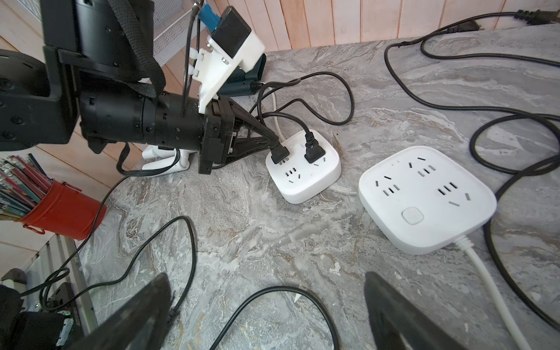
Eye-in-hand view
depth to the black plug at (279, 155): 29.5 centimetres
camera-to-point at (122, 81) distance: 17.7 centimetres
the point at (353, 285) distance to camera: 21.2 centimetres
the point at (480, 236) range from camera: 19.3 centimetres
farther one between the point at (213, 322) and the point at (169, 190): the point at (169, 190)
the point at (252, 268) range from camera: 26.6 centimetres
